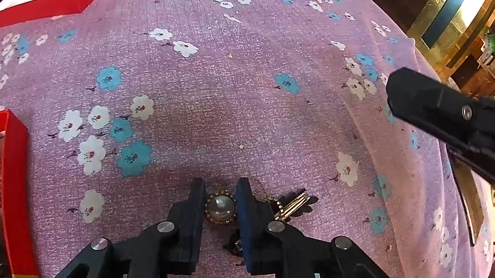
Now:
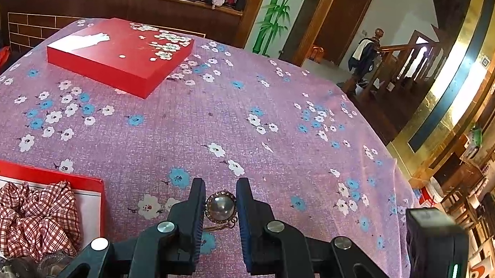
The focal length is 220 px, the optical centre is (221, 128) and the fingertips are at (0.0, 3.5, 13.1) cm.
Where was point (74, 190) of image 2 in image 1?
out of view
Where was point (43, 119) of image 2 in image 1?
out of view
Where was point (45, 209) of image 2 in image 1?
out of view
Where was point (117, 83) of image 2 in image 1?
[51, 10]
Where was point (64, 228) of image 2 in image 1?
out of view
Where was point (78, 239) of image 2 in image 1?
out of view
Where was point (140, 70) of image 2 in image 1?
out of view
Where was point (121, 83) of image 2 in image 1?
[54, 8]
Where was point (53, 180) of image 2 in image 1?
out of view
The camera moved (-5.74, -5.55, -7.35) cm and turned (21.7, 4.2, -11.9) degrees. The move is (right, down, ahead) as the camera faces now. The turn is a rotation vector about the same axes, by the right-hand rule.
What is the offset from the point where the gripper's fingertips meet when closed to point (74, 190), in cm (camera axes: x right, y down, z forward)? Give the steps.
In image 1: out of view, so can't triangulate
Estimated depth ≈ 17.1 cm
Right of the camera ≈ -14.1 cm
Down from the camera ≈ 6.0 cm
From the fingertips = (right, down, depth) - fingertips = (-14.1, 6.0, 17.1) - (0.0, 3.5, 13.1) = (-14.1, 2.5, 4.0) cm
Is that point where the fingertips would close? no
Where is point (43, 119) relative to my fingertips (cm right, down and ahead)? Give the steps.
In image 1: out of view, so can't triangulate
Estimated depth ≈ 22.5 cm
Right of the camera ≈ -24.2 cm
Down from the camera ≈ -1.2 cm
From the fingertips = (right, down, depth) - fingertips = (-24.2, -1.2, 22.5) - (0.0, 3.5, 13.1) = (-24.2, -4.7, 9.4) cm
Is that point where the fingertips would close? no
